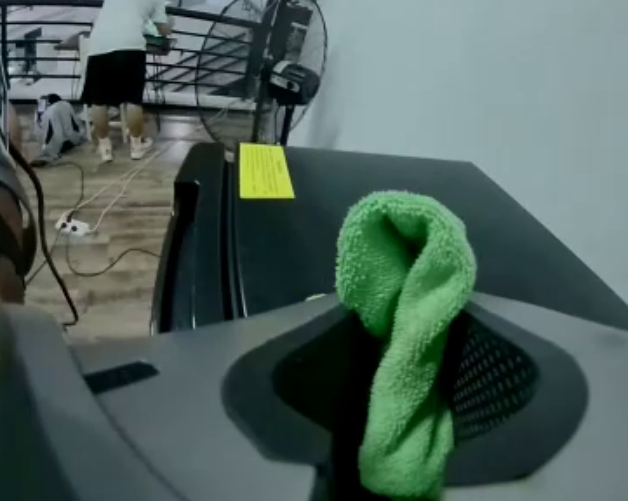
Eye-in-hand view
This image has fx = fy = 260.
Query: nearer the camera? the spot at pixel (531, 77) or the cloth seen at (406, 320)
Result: The cloth seen at (406, 320)
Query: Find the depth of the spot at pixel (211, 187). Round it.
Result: 20 centimetres
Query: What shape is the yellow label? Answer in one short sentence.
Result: The yellow label is rectangular.
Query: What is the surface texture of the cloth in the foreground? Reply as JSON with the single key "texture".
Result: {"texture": "fuzzy"}
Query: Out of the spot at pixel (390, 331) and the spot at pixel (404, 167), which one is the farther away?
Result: The spot at pixel (404, 167)
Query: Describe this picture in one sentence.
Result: A green cloth is held up close to the camera in front of a black surface with a yellow label, while a person in a white top and black shorts stands near a railing and a large fan in the background.
